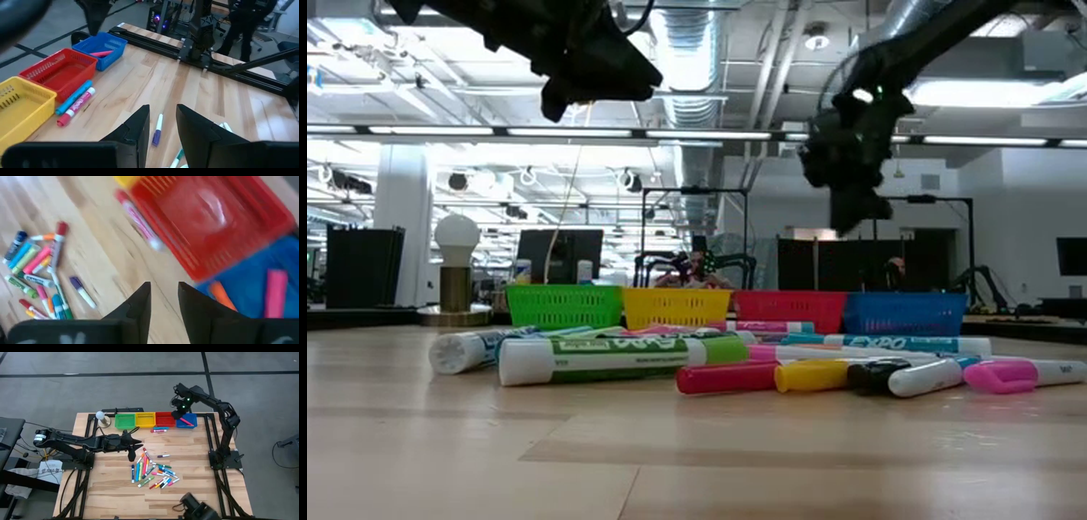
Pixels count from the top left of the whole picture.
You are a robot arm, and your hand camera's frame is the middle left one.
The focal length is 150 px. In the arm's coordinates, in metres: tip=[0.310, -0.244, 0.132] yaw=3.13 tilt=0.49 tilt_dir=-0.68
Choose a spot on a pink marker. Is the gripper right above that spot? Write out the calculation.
Pink marker: pixel (275, 286)
Going straight down, the gripper lands at: (184, 272)
Gap right in the picture ≈ 0.103 m
Gap up in the picture ≈ -0.017 m
Picture right, in the arm's axes = (cos(yaw), sin(yaw)) = (cos(3.13), sin(3.13)) = (-1.000, 0.012)
Picture up, in the arm's axes = (-sin(yaw), cos(yaw)) = (-0.012, -1.000)
Move = gap right · picture right + gap up · picture up = 0.103 · (-1.000, 0.012) + (-0.017) · (-0.012, -1.000) = (-0.103, 0.018) m
Goal = tip + move = (0.310, -0.244) + (-0.103, 0.018) = (0.207, -0.226) m
Length of the move = √((-0.103)² + 0.018²) = 0.105 m
Lined up (within 0.02 m)? 0.105 ≥ 0.02, so no
